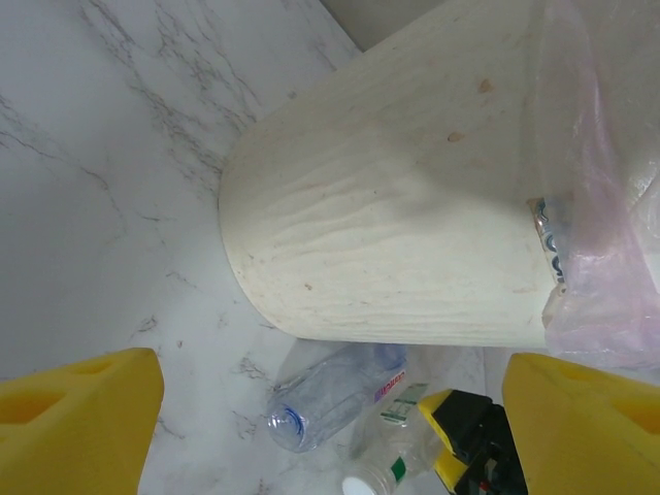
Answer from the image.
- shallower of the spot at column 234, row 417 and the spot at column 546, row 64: The spot at column 546, row 64.
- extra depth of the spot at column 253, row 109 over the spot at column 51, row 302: 6.0 inches.
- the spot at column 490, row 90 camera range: 7.0 inches.
